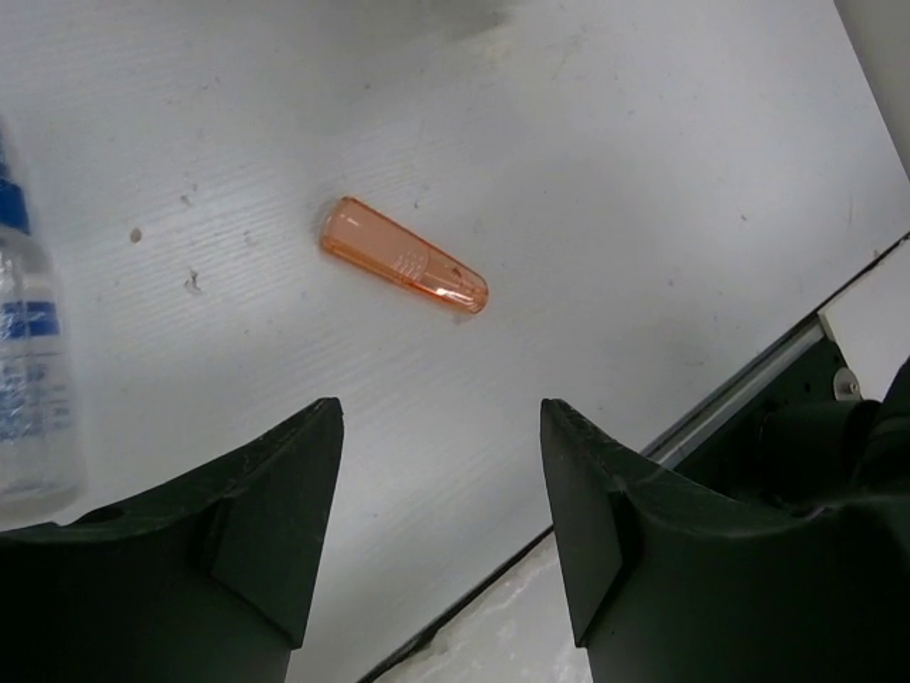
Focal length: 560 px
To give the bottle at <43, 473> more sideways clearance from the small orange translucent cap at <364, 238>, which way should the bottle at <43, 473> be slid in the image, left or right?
Left.
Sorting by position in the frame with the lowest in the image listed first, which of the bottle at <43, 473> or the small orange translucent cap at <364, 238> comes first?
The bottle.
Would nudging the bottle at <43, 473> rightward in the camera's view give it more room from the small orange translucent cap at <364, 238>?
No.
